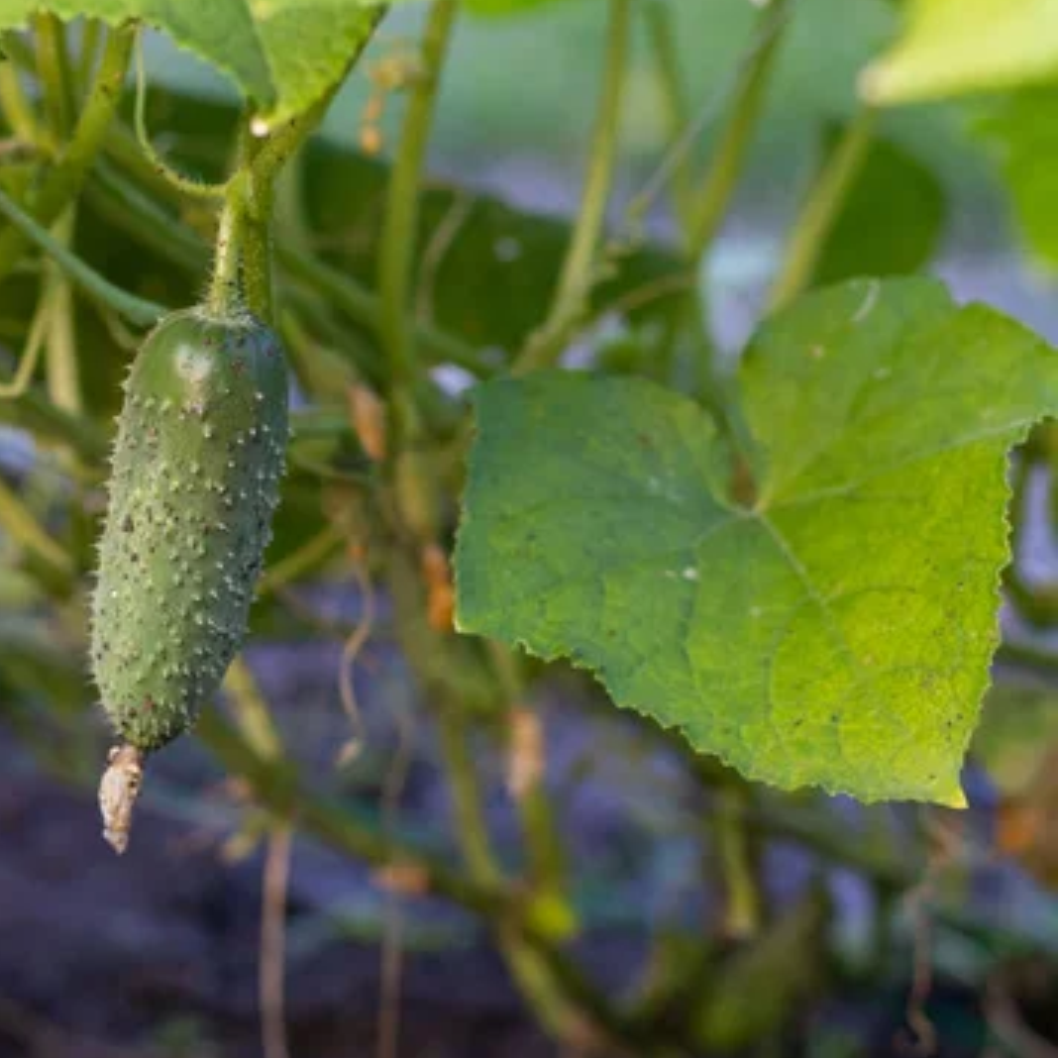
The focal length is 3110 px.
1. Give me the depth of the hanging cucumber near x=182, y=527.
The hanging cucumber near x=182, y=527 sits about 59.4 centimeters away.
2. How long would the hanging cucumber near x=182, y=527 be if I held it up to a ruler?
Probably 10.5 centimeters.
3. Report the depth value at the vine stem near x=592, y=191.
Maybe 80.9 centimeters.
